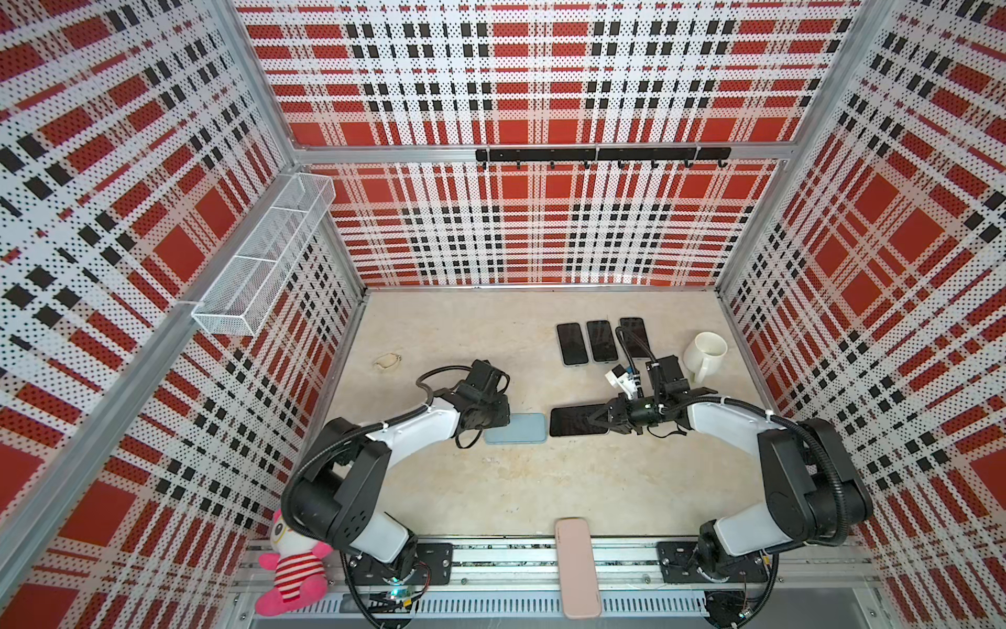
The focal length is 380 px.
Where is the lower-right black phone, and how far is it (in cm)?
(603, 348), 106.7 cm
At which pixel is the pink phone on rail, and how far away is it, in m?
(579, 583), 0.711 m
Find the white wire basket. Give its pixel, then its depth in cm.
(241, 292), 70.8 cm
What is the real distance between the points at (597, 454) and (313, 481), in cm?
61.9
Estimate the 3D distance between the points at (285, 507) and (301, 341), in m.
0.632
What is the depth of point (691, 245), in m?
1.164
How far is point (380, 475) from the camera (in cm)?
46.1
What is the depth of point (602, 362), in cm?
104.6
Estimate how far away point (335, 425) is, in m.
0.481
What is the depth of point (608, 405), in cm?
82.5
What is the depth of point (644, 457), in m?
0.897
